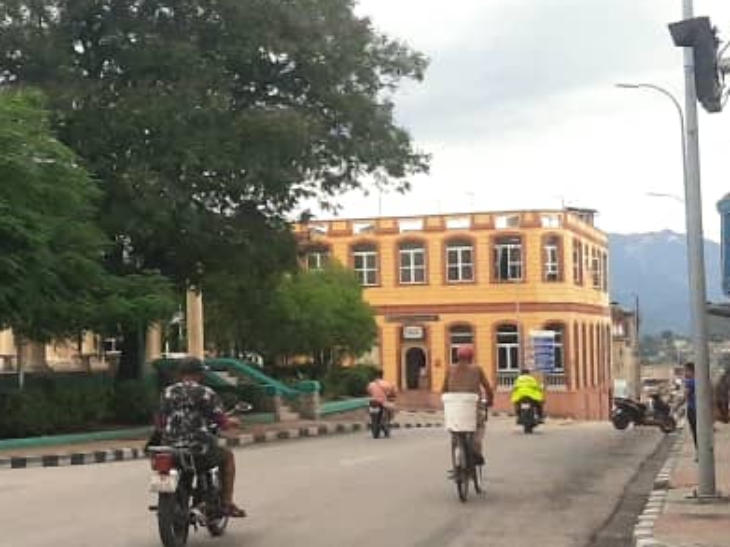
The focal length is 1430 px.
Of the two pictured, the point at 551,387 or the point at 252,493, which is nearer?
the point at 252,493

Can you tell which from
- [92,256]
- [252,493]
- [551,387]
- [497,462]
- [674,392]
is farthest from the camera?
[551,387]

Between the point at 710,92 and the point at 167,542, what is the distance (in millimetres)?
5401

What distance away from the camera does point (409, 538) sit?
1231cm

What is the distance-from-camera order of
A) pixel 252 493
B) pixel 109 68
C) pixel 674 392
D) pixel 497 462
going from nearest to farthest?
1. pixel 252 493
2. pixel 497 462
3. pixel 109 68
4. pixel 674 392

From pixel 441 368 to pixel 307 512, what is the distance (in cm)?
6443

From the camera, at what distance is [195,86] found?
31.7 meters

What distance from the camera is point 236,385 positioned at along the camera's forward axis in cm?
4094

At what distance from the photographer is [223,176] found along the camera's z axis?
33.0 m

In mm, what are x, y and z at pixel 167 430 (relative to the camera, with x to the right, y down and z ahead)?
(-1592, 1265, 11438)

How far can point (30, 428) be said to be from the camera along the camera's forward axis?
27905 millimetres

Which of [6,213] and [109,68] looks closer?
[6,213]

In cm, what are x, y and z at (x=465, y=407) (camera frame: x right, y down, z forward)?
(108, 146, 1575)

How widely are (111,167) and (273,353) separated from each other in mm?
29892

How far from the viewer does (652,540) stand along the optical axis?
1182 cm

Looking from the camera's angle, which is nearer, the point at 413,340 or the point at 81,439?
the point at 81,439

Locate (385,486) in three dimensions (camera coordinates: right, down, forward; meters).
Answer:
(0.24, 2.61, 17.67)

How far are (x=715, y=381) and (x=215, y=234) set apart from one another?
22943 mm

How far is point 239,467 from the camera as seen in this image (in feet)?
71.3

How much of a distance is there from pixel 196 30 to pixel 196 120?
2.96 metres

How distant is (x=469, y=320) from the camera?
77.6 m

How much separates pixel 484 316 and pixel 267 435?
44.1 metres

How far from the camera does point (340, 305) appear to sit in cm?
6153
